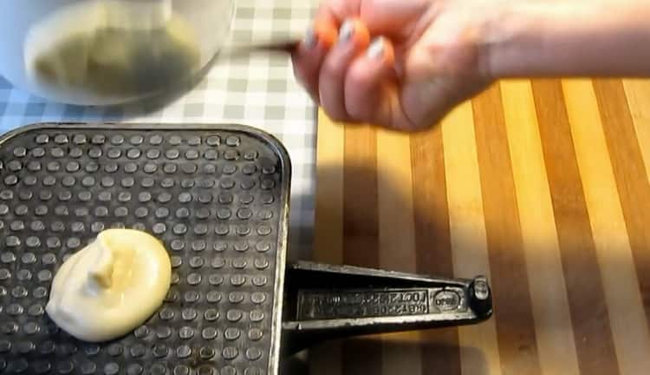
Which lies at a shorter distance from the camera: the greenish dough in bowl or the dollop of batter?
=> The closer one is the dollop of batter.
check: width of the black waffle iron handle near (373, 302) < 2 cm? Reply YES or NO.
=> NO.
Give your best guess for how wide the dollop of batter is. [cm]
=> About 8.0 cm across.
